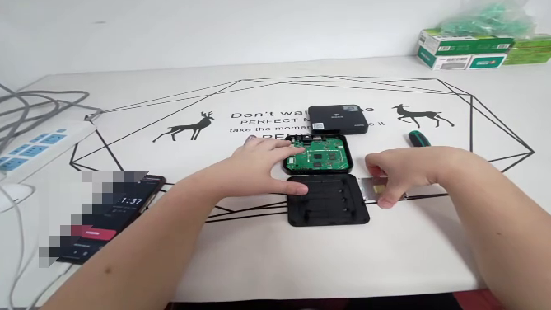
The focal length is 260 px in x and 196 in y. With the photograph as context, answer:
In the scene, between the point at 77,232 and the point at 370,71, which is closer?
the point at 77,232

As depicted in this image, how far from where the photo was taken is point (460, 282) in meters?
0.276

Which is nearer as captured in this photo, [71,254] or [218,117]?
[71,254]

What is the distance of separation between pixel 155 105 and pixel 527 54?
0.995 m

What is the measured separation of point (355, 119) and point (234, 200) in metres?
0.296

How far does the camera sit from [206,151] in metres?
0.482

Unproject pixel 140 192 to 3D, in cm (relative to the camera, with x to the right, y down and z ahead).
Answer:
(-20.2, 7.3, 40.9)

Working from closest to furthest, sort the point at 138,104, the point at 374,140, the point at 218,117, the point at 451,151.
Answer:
the point at 451,151, the point at 374,140, the point at 218,117, the point at 138,104

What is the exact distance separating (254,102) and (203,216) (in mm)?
395

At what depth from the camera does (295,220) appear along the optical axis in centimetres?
34.3

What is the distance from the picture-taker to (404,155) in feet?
1.006

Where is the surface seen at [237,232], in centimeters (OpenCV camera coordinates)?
(-4.6, 12.8, 33.9)

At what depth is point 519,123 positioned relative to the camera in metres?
0.464

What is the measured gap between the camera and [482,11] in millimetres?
635

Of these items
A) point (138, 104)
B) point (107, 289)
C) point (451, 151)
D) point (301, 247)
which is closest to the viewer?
point (107, 289)

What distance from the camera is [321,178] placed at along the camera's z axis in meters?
0.396

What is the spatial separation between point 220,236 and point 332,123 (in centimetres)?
31.0

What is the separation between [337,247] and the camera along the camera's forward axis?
312 mm

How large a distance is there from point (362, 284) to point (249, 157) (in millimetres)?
228

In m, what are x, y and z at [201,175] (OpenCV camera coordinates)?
(-0.087, 0.031, 0.316)

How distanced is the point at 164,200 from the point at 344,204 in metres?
0.224

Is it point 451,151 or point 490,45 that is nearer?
point 451,151

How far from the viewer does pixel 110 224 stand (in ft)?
1.191
